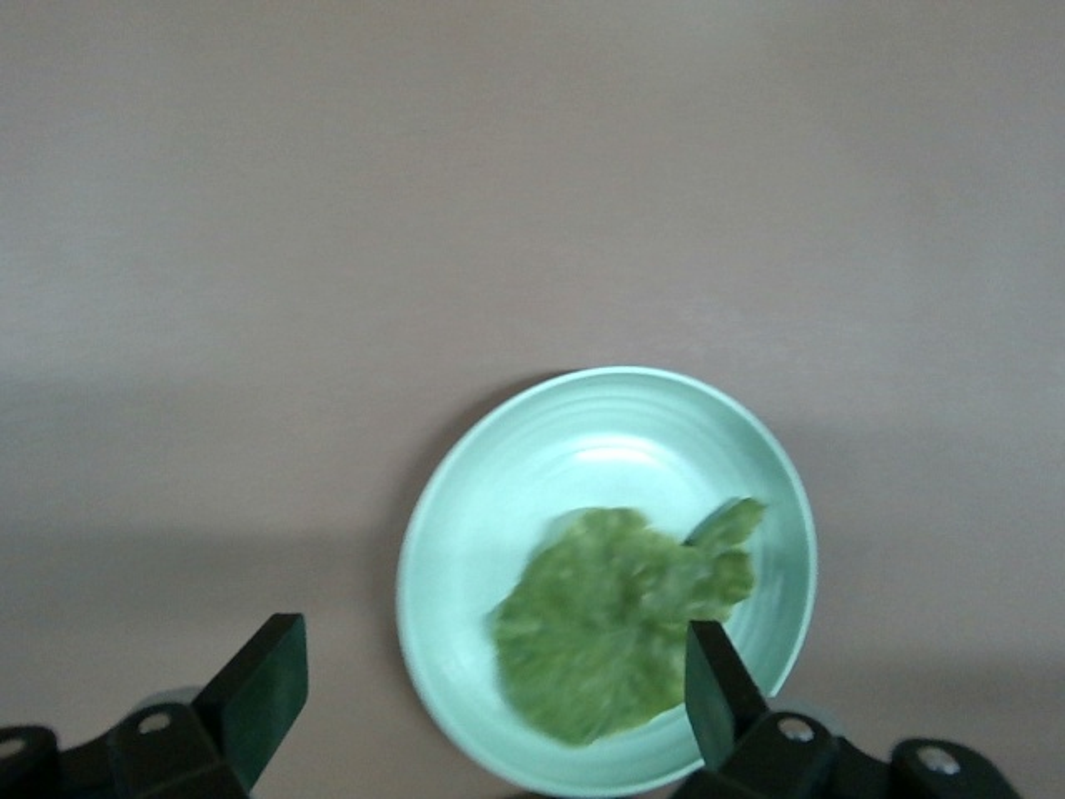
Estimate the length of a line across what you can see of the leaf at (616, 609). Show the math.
Physical span ~ 10.7 cm
Endpoints: (541, 729), (664, 535)
Apparent span = sqrt((664 - 541)**2 + (729 - 535)**2) = 230 px
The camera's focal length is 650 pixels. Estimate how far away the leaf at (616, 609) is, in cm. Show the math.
Depth = focal length * physical span / apparent span = 650 * 10.7 / 230 = 30.2 cm
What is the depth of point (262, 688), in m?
0.127
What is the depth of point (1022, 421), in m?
0.368
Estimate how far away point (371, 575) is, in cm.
29.5
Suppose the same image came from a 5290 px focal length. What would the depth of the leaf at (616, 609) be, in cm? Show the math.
Depth = focal length * physical span / apparent span = 5290 * 10.7 / 230 = 246.1 cm
